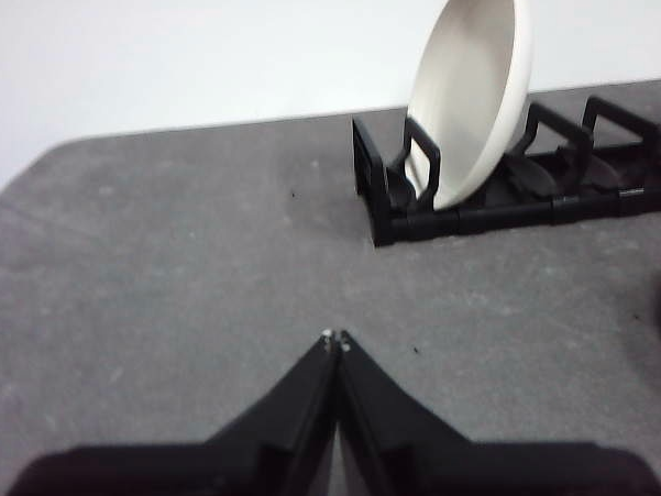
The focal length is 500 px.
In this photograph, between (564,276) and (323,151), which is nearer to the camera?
(564,276)

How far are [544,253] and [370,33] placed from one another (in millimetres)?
446

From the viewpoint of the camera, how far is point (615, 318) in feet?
1.062

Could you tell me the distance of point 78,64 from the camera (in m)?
0.683

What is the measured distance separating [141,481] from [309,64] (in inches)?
28.26

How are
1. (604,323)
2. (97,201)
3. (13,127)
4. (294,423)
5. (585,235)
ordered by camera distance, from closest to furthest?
(294,423)
(604,323)
(585,235)
(97,201)
(13,127)

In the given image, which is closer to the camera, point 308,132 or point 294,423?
point 294,423

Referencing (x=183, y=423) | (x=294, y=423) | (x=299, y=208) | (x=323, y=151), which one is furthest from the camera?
(x=323, y=151)

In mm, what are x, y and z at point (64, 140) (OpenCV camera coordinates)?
(-386, -156, 732)

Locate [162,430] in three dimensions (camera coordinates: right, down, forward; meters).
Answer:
(-0.092, 0.100, 0.276)

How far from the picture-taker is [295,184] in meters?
0.536

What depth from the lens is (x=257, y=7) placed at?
26.32 inches

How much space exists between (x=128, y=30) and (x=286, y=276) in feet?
1.570

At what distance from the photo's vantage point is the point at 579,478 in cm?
5.2

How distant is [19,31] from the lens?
2.154 feet

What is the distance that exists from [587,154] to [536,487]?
1.353 feet

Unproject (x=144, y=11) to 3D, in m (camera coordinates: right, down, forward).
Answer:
(-0.243, -0.310, 0.659)

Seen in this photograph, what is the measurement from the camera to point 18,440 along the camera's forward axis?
10.90 inches

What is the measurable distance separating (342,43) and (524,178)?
36.3cm

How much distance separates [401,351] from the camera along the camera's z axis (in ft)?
1.026

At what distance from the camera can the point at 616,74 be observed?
763mm

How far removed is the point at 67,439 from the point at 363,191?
328 millimetres

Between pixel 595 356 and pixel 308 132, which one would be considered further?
pixel 308 132
